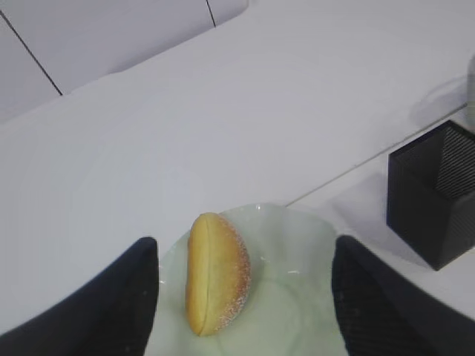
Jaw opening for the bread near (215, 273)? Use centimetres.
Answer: The true width of the bread near (215, 273) is 6.0 cm.
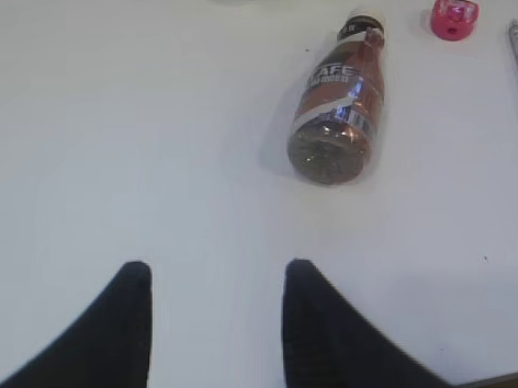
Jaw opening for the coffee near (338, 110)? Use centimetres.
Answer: The true width of the coffee near (338, 110) is 5.5 cm.
